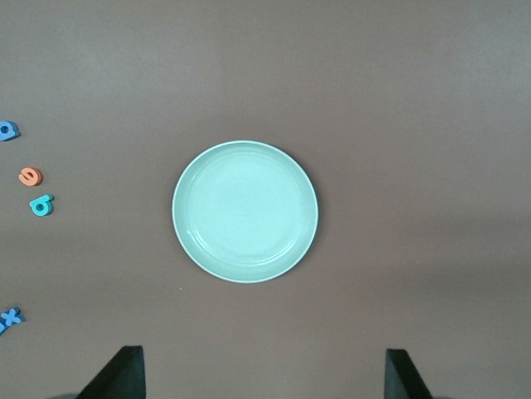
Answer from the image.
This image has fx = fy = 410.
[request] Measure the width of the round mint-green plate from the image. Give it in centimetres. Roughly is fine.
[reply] 20cm
